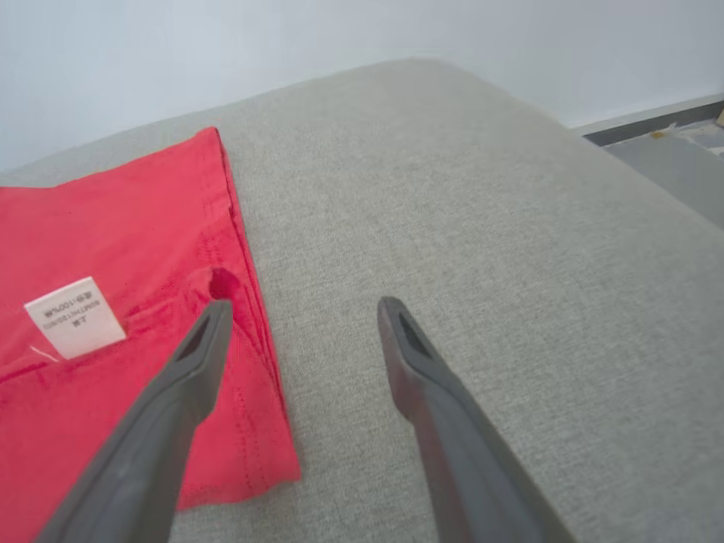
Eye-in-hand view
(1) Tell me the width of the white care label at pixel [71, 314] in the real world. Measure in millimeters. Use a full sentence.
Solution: To fit around the white care label at pixel [71, 314], the fingers should spread 25 millimeters.
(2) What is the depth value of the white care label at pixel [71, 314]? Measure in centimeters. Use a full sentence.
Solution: The estimated depth of the white care label at pixel [71, 314] from the camera is 13.6 centimeters.
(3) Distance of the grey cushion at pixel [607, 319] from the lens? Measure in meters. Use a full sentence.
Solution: Relative to the camera, the grey cushion at pixel [607, 319] sits at a depth of 0.135 meters.
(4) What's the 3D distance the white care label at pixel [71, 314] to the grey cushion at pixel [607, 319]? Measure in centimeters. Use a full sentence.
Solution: Taking depth into account, the white care label at pixel [71, 314] and the grey cushion at pixel [607, 319] are 19.9 centimeters apart.
